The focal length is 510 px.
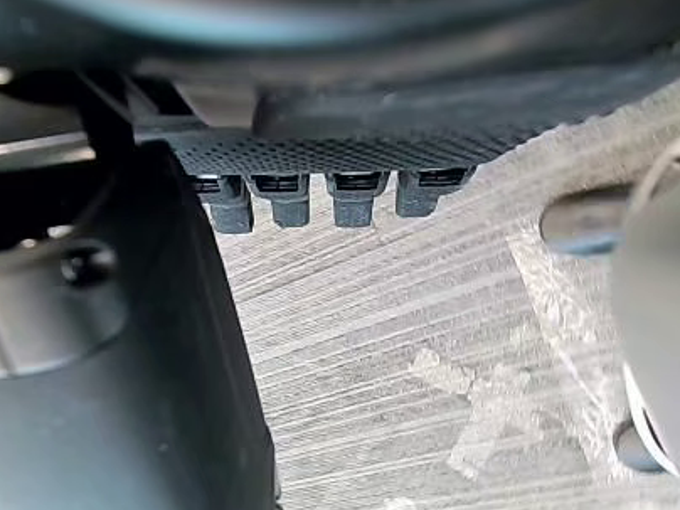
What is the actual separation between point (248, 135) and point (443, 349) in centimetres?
57.4

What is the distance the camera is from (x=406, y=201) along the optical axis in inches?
5.24

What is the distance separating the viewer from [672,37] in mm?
54

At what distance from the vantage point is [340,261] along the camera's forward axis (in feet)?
2.12

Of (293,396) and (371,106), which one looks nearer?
(371,106)

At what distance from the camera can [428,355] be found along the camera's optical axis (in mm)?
618

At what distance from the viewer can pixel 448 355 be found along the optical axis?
61.0 centimetres

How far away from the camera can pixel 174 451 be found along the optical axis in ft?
0.16

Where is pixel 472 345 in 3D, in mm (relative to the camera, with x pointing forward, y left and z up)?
(600, -156, -108)

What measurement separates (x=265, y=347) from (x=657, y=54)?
66.7cm

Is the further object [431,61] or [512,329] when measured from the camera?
[512,329]

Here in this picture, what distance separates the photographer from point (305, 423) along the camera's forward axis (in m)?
0.68

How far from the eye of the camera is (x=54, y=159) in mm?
51

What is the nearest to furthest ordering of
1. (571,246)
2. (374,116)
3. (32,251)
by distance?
(32,251)
(374,116)
(571,246)

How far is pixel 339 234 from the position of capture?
2.113 ft

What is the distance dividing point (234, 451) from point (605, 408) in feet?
1.98

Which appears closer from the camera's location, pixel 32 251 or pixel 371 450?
pixel 32 251

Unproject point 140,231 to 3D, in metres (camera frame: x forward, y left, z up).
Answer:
(0.049, 0.020, 0.002)

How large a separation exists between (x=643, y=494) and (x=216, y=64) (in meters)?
0.67

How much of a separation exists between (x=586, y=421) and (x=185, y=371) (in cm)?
61.5

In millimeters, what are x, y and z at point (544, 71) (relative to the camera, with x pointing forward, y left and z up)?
(54, -20, 18)

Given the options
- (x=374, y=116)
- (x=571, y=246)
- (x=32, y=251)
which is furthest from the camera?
(x=571, y=246)
